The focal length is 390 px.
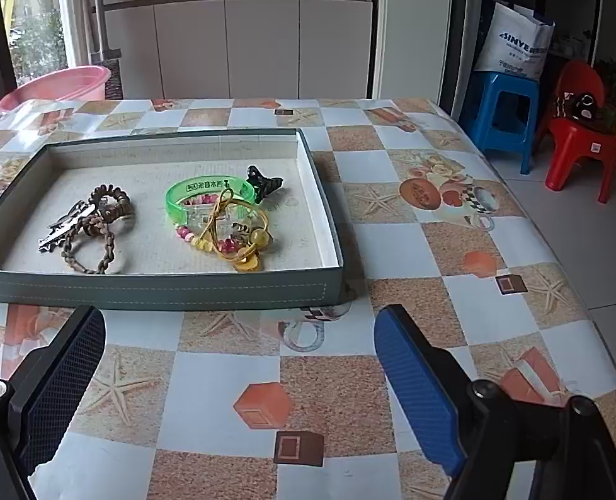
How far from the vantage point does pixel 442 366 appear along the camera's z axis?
0.300 ft

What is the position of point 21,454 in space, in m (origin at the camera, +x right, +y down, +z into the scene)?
(-0.054, 0.044, 0.054)

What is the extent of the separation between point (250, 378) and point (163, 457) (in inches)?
2.70

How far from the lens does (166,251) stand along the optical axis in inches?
11.15

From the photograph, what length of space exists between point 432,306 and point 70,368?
0.237 metres

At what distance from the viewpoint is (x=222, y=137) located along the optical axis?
0.383 meters

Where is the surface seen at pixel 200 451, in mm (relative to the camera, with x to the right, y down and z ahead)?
(-51, 107, 179)

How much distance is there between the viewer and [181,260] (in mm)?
279

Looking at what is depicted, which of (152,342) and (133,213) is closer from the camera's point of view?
(152,342)

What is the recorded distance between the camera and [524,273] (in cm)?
28.9

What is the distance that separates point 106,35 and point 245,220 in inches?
54.70

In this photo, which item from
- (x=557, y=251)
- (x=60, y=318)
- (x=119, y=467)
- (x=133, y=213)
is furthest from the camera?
(x=557, y=251)

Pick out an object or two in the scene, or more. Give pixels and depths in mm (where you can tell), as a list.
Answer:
- small black hair clip (261, 180): 336 mm
- translucent green plastic bangle (207, 194)

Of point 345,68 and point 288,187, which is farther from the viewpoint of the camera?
point 345,68

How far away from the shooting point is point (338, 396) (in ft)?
0.697

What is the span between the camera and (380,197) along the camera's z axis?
36.6 cm

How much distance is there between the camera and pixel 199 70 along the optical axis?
1.404 m

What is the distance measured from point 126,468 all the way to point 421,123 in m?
0.511
